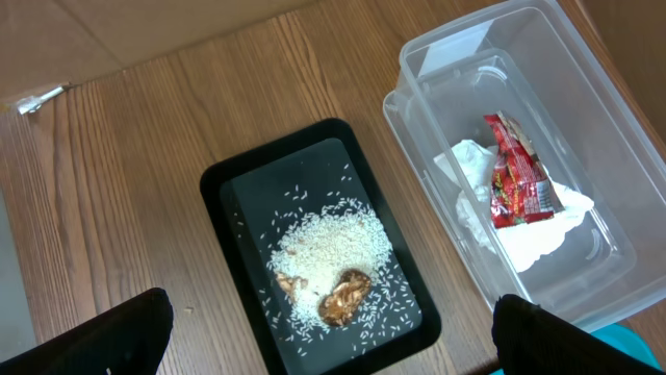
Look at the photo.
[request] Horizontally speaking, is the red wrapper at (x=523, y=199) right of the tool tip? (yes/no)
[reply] yes
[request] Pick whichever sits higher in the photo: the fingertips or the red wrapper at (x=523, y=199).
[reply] The red wrapper at (x=523, y=199) is higher in the photo.
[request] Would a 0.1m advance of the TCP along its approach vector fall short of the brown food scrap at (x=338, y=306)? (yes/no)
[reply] yes
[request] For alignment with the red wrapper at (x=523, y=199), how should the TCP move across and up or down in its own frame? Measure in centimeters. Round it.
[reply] You'd move 20cm right and 10cm down.
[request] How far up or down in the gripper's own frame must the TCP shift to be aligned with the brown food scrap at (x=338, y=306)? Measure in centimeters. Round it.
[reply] Go 21cm down.
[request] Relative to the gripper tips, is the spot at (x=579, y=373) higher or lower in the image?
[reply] In the image, the spot at (x=579, y=373) appears lower than the gripper tips.
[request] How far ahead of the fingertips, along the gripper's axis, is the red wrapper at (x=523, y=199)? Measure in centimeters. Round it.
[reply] About 25cm along the axis.
